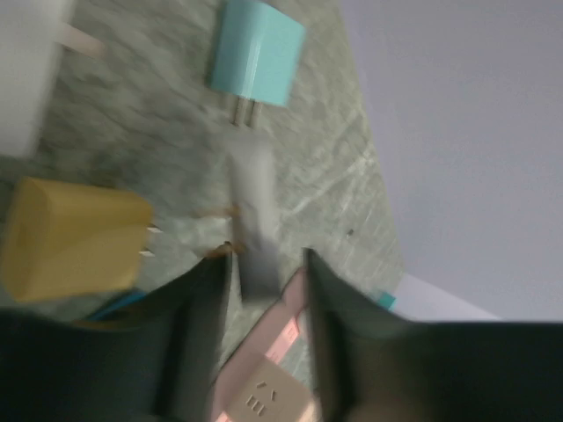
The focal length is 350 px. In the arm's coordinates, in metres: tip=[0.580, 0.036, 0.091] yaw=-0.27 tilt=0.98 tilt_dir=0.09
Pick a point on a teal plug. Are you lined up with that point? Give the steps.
Teal plug: at (259, 57)
Spot straight below the gripper: (163, 202)
Offset right in the picture: about 0.046 m
Offset up in the picture: about 0.070 m
Picture right, in the arm's axes = (cos(yaw), sin(yaw)) = (cos(-0.27), sin(-0.27)) = (0.964, -0.267)
Picture up, in the arm's axes = (-sin(yaw), cos(yaw)) = (0.267, 0.964)
Move = offset right * picture right + offset up * picture up = 0.046 * (0.964, -0.267) + 0.070 * (0.267, 0.964) = (0.063, 0.055) m
Target = tip + move = (0.580, 0.036) + (0.063, 0.055) = (0.643, 0.091) m
Distance to move = sqrt(0.063^2 + 0.055^2) = 0.084 m
Lined up (within 0.02 m)? 0.084 >= 0.02, so no
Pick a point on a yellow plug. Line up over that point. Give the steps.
Yellow plug: at (70, 236)
Spot straight below the gripper: (163, 202)
Offset right in the picture: about -0.055 m
Offset up in the picture: about 0.023 m (as if seen from straight overhead; perspective puts the point's pixel below the landing spot)
Picture right, in the arm's axes = (cos(yaw), sin(yaw)) = (cos(-0.27), sin(-0.27)) = (0.964, -0.267)
Picture up, in the arm's axes = (-sin(yaw), cos(yaw)) = (0.267, 0.964)
Move = offset right * picture right + offset up * picture up = -0.055 * (0.964, -0.267) + 0.023 * (0.267, 0.964) = (-0.047, 0.037) m
Target = tip + move = (0.580, 0.036) + (-0.047, 0.037) = (0.533, 0.073) m
Distance to move = sqrt((-0.047)^2 + 0.037^2) = 0.060 m
Lined up to begin with (within 0.02 m)? 0.060 >= 0.02, so no
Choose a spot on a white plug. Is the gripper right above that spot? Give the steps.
White plug: at (251, 211)
Spot straight below the gripper: (163, 202)
Offset right in the picture: about -0.008 m (as if seen from straight overhead; perspective puts the point's pixel right of the landing spot)
Offset up in the picture: about 0.027 m (as if seen from straight overhead; perspective puts the point's pixel below the landing spot)
Picture right, in the arm's axes = (cos(yaw), sin(yaw)) = (cos(-0.27), sin(-0.27)) = (0.964, -0.267)
Picture up, in the arm's axes = (-sin(yaw), cos(yaw)) = (0.267, 0.964)
Move = offset right * picture right + offset up * picture up = -0.008 * (0.964, -0.267) + 0.027 * (0.267, 0.964) = (-0.001, 0.028) m
Target = tip + move = (0.580, 0.036) + (-0.001, 0.028) = (0.579, 0.064) m
Distance to move = sqrt((-0.001)^2 + 0.028^2) = 0.028 m
Lined up (within 0.02 m)? 0.028 >= 0.02, so no
